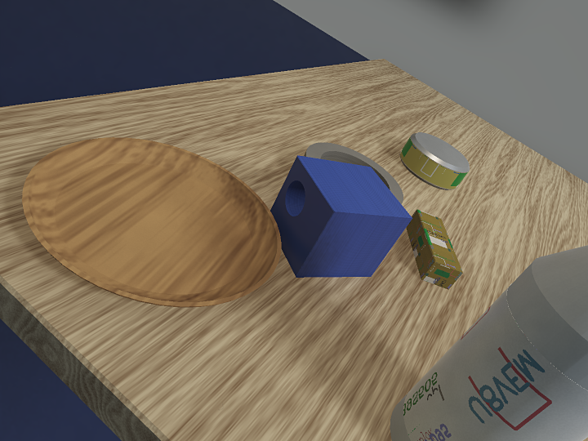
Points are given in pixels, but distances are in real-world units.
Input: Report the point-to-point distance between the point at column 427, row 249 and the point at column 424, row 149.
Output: Approximately 0.197 m
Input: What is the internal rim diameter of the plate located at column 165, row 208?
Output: Approximately 0.163 m
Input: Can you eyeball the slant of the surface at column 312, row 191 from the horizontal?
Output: Approximately 90 degrees
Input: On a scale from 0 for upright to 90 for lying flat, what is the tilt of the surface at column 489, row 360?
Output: Approximately 0 degrees
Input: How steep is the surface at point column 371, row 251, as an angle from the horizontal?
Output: Approximately 90 degrees
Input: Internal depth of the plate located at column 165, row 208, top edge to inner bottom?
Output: Approximately 0.011 m
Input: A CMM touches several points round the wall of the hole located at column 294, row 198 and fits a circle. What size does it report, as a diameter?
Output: Approximately 0.027 m
